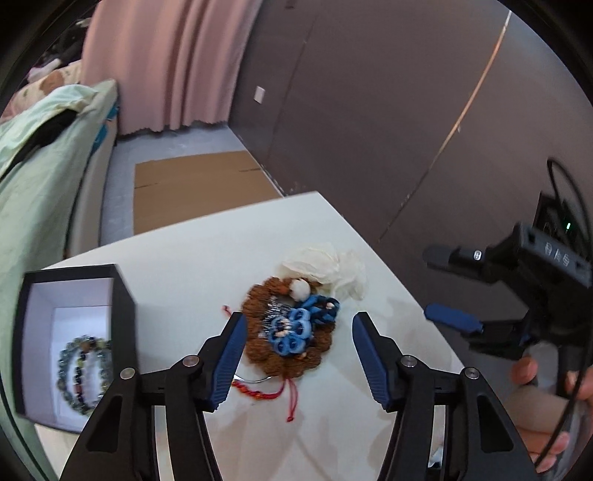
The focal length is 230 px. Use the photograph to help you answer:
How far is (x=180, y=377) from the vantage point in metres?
0.060

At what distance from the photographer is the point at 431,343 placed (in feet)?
0.716

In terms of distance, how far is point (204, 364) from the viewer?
69 millimetres

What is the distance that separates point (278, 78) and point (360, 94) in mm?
521

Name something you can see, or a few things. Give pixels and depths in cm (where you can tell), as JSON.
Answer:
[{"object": "white table", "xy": [185, 252], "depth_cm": 20.7}, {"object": "red cord", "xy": [292, 407]}, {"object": "brown beaded bracelet", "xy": [259, 352]}, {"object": "black box", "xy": [122, 296], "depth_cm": 12.4}, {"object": "blue flower hairpiece", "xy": [293, 329], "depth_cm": 16.0}, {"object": "pink curtain", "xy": [167, 63]}]

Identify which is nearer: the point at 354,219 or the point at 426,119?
the point at 426,119

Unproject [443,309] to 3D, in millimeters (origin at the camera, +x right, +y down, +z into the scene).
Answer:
(129, 46, 170)

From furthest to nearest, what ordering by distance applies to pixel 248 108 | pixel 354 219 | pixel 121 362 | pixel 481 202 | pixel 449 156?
pixel 248 108 > pixel 354 219 > pixel 449 156 > pixel 481 202 > pixel 121 362

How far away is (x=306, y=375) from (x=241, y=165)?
45.22 inches

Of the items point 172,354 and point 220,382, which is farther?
point 172,354

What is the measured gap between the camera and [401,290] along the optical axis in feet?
0.839

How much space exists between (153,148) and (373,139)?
1.191m

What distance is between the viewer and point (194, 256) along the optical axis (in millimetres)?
207

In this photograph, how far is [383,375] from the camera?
0.216 ft

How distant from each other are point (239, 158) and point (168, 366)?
1214 mm

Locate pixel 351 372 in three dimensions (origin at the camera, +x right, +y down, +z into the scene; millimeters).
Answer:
(48, 102, 181)

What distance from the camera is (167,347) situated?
5.82 inches

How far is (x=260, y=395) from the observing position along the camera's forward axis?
0.484 feet
